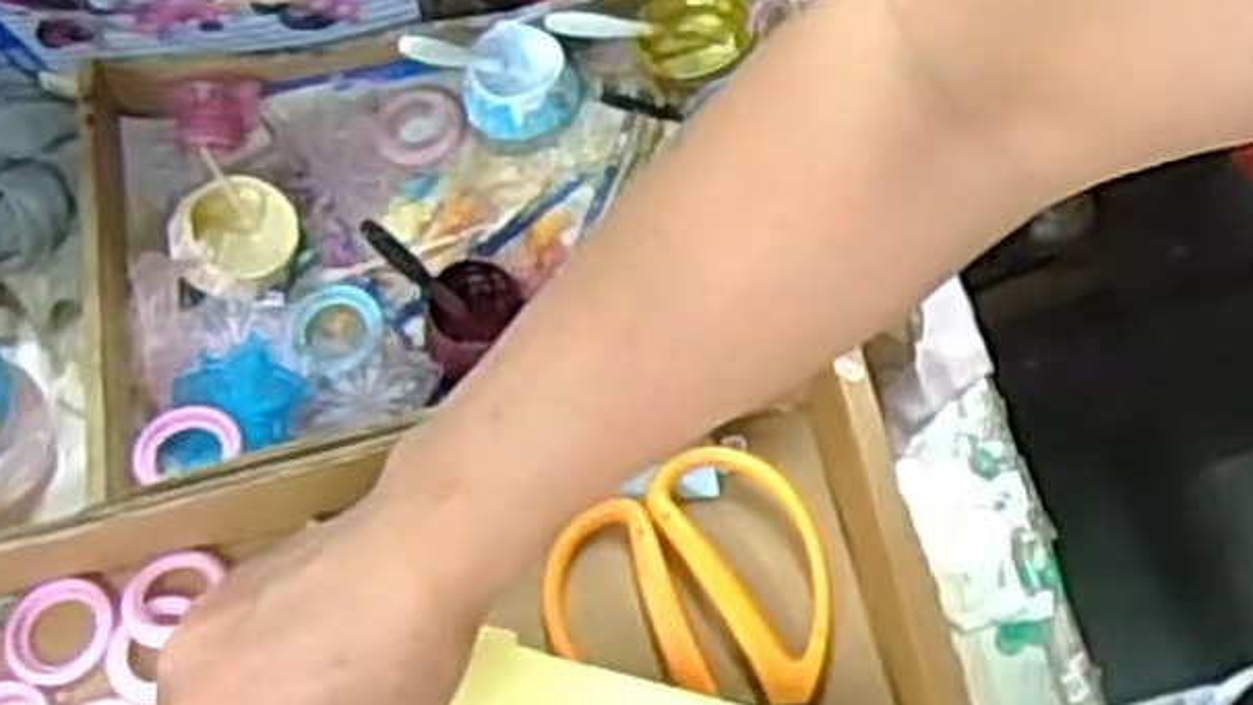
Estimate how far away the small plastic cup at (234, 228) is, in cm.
60.6
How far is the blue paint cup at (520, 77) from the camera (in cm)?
65.1
